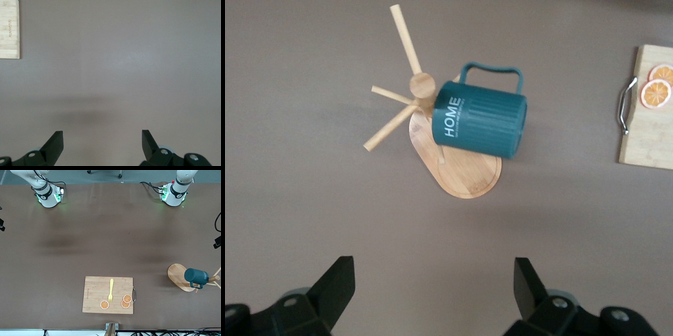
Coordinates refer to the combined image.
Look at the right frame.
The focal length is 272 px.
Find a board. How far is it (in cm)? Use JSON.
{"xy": [648, 126], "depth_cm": 54.6}
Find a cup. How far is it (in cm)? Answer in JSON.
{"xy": [481, 119], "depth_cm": 29.7}
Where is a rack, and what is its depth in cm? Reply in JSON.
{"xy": [464, 176], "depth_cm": 54.9}
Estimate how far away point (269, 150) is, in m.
0.540
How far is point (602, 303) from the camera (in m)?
0.593
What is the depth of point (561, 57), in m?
0.545
